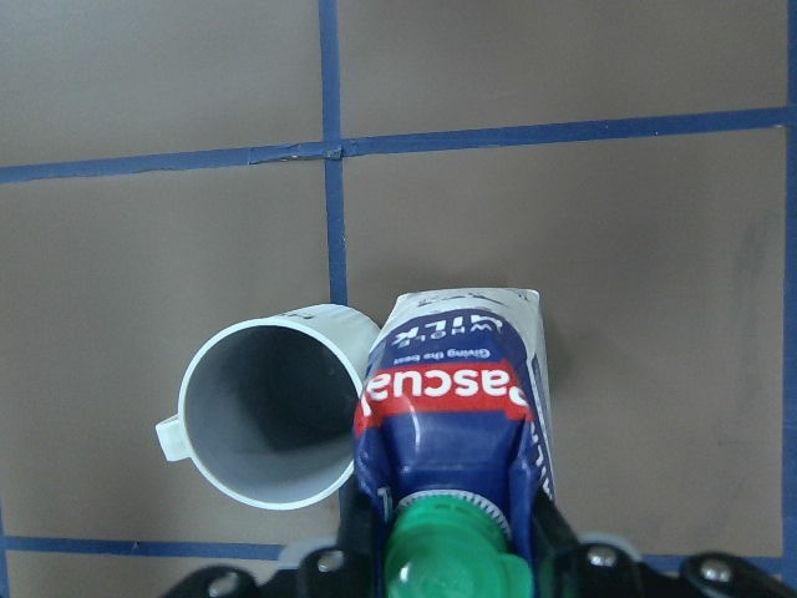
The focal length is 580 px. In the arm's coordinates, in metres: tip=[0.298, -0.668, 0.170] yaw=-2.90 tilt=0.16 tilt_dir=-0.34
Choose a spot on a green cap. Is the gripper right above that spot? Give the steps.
Green cap: pixel (446, 547)
Spot straight below the gripper: (444, 509)
Error right in the image ≈ 0.003 m
Error up in the image ≈ 0.003 m
Image right, in the arm's axes = (cos(yaw), sin(yaw)) = (cos(-2.90), sin(-2.90)) = (-0.971, -0.239)
Image up, in the arm's axes = (-sin(yaw), cos(yaw)) = (0.239, -0.971)
Move = error right × image right + error up × image up = 0.003 × (-0.971, -0.239) + 0.003 × (0.239, -0.971) = (-0.002, -0.004) m
Goal = tip + move = (0.298, -0.668) + (-0.002, -0.004) = (0.296, -0.672) m
Distance to move = √((-0.002)² + (-0.004)²) = 0.004 m
Lined up (within 0.02 m)? 0.004 < 0.02, so yes
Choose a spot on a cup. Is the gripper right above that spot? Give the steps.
Cup: pixel (269, 391)
Spot straight below the gripper: (444, 509)
Error right in the image ≈ -0.111 m
Error up in the image ≈ 0.006 m
Image right, in the arm's axes = (cos(yaw), sin(yaw)) = (cos(-2.90), sin(-2.90)) = (-0.971, -0.239)
Image up, in the arm's axes = (-sin(yaw), cos(yaw)) = (0.239, -0.971)
Move = error right × image right + error up × image up = -0.111 × (-0.971, -0.239) + 0.006 × (0.239, -0.971) = (0.109, 0.021) m
Goal = tip + move = (0.298, -0.668) + (0.109, 0.021) = (0.407, -0.647) m
Distance to move = √(0.109² + 0.021²) = 0.111 m
Lined up (within 0.02 m)? 0.111 ≥ 0.02, so no
